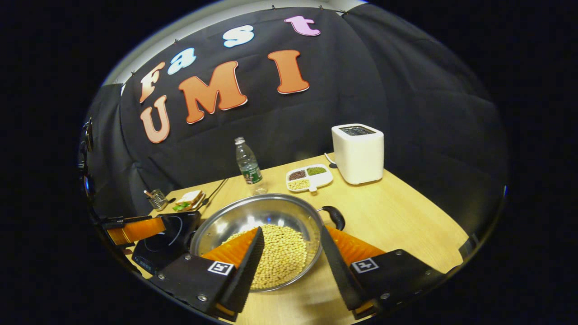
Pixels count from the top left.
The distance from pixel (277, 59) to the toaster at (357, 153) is 0.613 m.
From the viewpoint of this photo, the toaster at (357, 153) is 0.332 m away.
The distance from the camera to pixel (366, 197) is 0.319 m.
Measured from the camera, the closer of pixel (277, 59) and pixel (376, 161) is pixel (376, 161).
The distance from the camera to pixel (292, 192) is 0.436 m.
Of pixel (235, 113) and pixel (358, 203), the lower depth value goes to pixel (358, 203).
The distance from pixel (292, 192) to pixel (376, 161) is 0.265 m.
